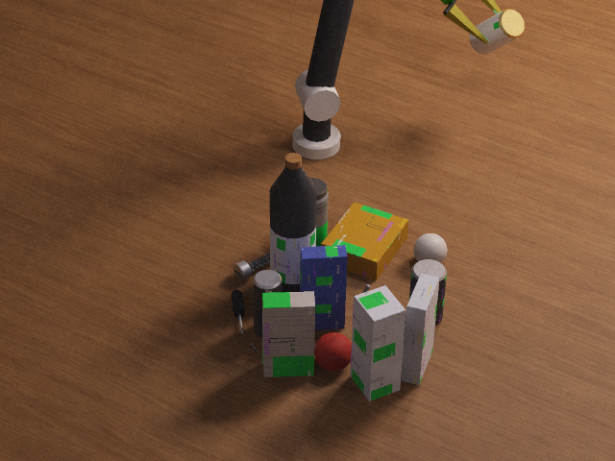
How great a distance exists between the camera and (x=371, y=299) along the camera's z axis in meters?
2.539

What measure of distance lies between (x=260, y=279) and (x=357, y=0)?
123.4cm

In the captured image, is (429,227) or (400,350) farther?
(429,227)

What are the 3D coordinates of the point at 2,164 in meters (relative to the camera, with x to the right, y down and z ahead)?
(-0.658, -0.142, 3.147)

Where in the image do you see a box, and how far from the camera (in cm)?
(325, 283), 268.9 cm

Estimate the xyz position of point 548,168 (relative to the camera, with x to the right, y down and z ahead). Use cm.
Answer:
(52.1, -13.4, 316.1)

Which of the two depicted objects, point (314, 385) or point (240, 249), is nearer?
point (314, 385)

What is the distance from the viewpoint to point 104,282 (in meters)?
2.860

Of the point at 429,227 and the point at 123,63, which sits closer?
the point at 429,227

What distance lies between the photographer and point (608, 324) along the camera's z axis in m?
2.788

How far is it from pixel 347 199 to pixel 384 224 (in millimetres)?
165

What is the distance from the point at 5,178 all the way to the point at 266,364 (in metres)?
0.816

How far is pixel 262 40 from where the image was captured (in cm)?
353.8

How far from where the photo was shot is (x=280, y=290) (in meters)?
2.680

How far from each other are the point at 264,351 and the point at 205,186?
1.910 ft

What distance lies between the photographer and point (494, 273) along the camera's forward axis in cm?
289.7

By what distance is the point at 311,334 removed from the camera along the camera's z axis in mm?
2604

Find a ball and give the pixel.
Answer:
(430, 248)

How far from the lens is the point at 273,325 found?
2584 mm
